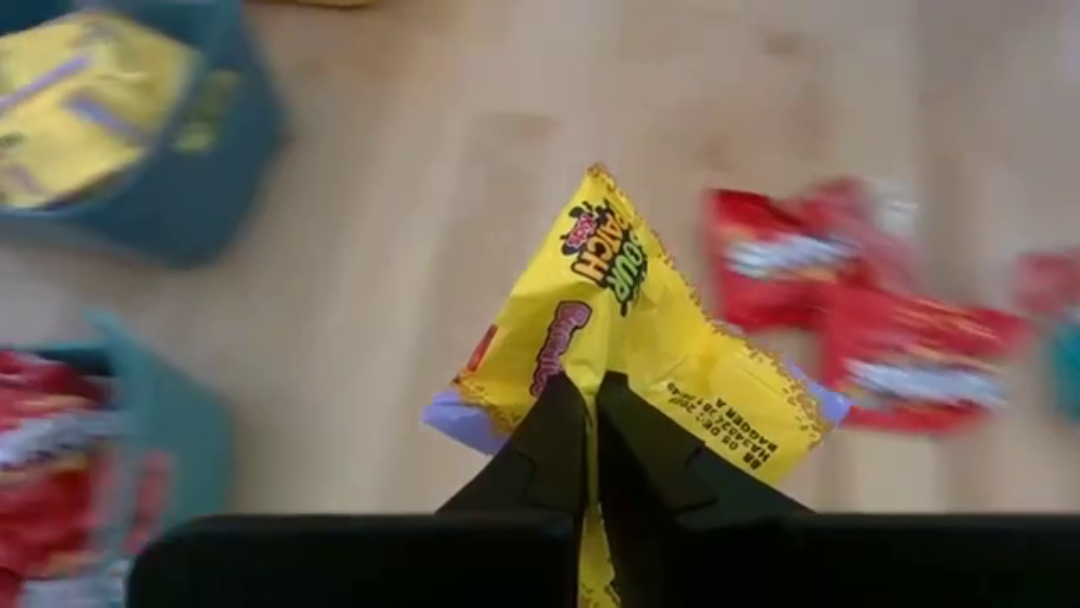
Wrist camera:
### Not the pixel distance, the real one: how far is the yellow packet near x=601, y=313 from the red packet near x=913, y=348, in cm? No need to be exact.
19

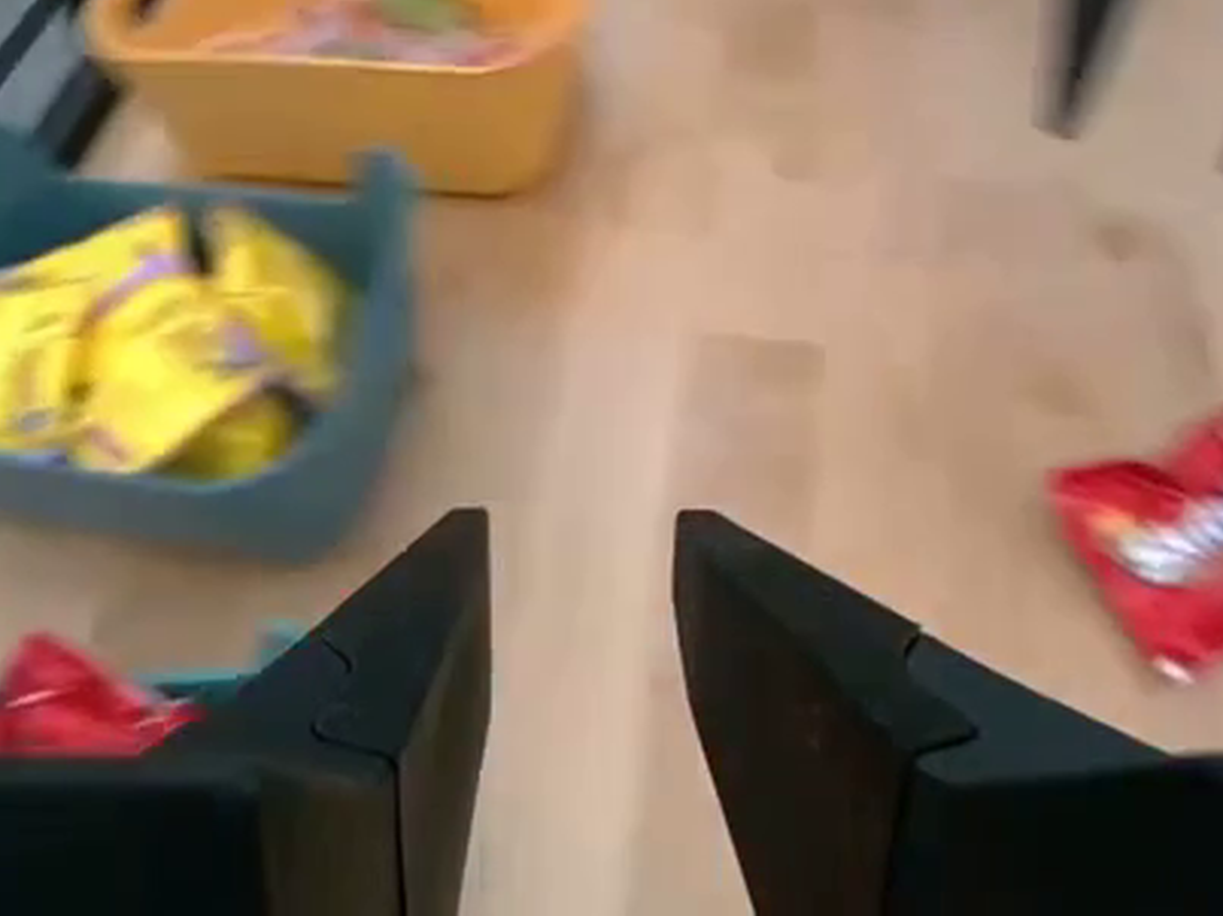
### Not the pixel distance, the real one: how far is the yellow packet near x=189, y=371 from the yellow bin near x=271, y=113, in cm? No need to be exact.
13

